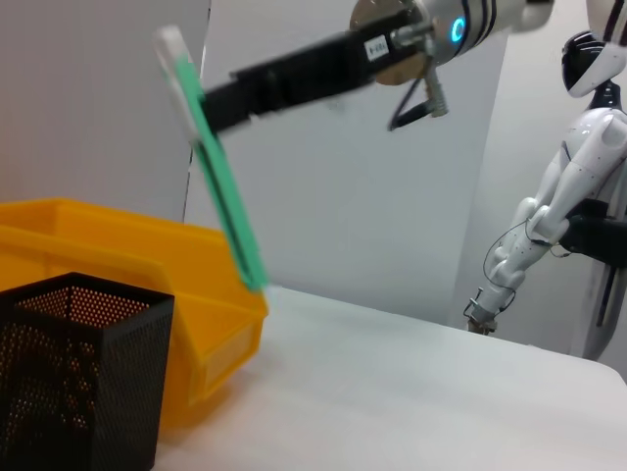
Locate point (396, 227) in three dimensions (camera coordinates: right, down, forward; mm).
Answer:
(123, -15, 818)

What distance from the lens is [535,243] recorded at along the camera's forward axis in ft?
6.10

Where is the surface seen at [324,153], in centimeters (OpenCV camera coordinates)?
(2.5, -11.6, 82.0)

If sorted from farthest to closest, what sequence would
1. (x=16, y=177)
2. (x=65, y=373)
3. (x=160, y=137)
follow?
(x=160, y=137) → (x=16, y=177) → (x=65, y=373)

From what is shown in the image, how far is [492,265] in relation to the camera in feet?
6.83

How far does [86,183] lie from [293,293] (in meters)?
0.30

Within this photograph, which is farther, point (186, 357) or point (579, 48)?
point (579, 48)

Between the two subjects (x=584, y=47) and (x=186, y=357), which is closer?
(x=186, y=357)

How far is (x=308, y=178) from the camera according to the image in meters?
0.83

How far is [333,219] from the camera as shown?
32.71 inches

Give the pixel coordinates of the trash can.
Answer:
(109, 255)

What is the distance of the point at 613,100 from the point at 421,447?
5.764 feet

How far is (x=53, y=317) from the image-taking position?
0.953ft

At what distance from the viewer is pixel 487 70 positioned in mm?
772

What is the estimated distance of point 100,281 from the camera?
364 millimetres

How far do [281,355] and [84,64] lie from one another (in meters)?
0.35

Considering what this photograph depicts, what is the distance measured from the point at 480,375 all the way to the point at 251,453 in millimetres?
301

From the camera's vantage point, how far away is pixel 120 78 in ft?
2.16
